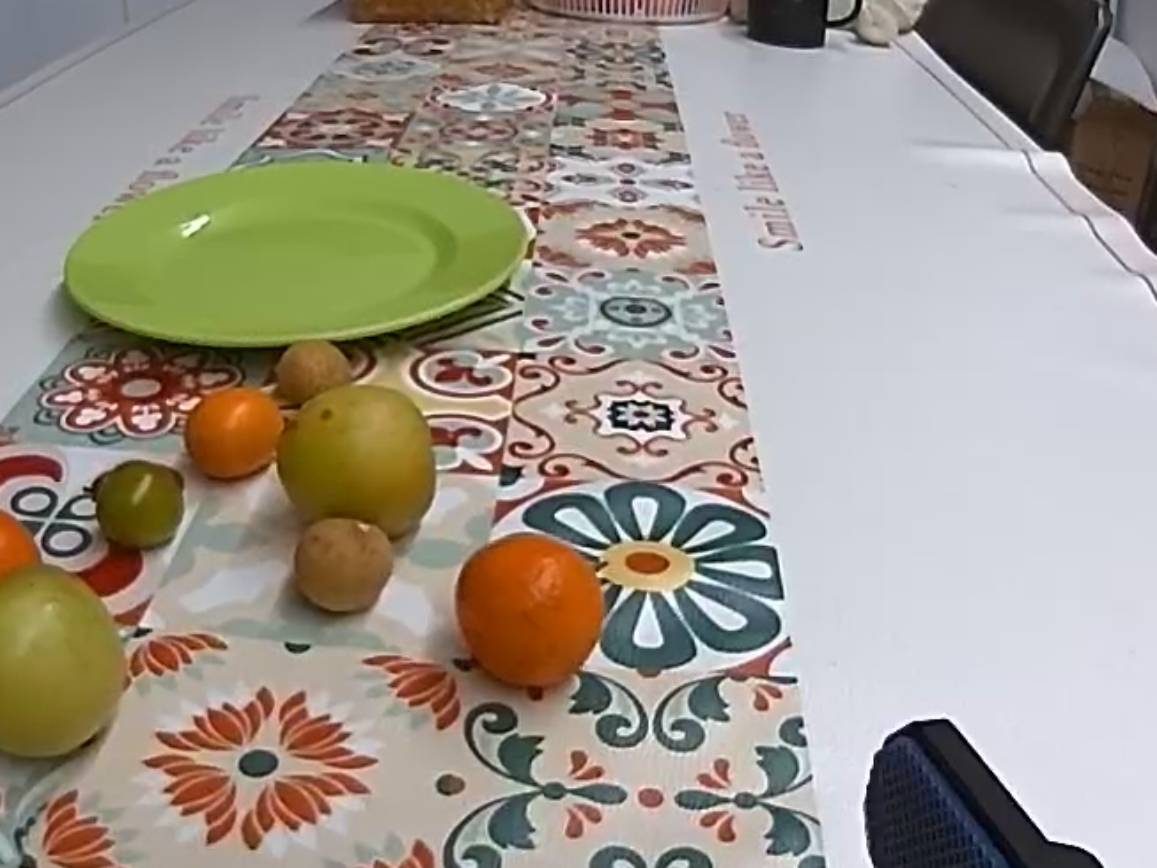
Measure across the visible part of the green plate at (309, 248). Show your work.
True size ≈ 21.9 cm
Opposite edges: (63, 274), (526, 230)
Size in the image = √((526 − 63)² + (274 − 230)²) = 465 px
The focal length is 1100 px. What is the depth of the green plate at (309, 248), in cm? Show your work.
Depth = focal length × true size / size in the image = 1100 × 21.9 / 465 = 51.8 cm
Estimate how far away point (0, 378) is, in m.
0.446
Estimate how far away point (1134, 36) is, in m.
1.783
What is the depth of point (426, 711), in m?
0.282
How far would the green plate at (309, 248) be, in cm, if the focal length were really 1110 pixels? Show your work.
Depth = focal length × true size / size in the image = 1110 × 21.9 / 465 = 52.3 cm
